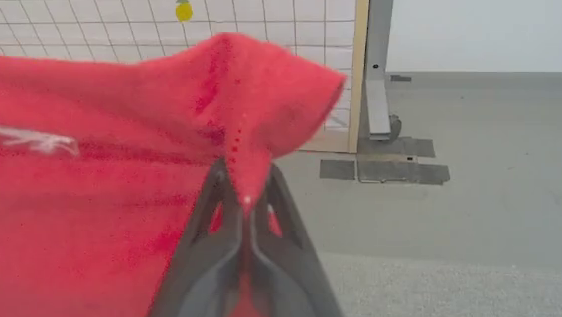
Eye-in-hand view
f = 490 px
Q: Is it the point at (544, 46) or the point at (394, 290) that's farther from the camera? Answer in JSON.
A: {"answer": "point at (544, 46)"}
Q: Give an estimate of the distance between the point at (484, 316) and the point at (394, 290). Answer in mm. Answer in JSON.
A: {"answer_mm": 77}
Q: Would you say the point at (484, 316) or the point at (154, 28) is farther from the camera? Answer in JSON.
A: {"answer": "point at (154, 28)"}
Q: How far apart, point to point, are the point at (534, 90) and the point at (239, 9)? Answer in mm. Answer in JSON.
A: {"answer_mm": 684}
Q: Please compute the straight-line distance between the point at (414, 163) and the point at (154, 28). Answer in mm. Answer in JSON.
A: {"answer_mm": 575}
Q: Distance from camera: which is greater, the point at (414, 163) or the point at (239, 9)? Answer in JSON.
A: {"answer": "point at (414, 163)"}
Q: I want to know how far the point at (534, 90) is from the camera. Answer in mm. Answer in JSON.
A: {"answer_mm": 1103}
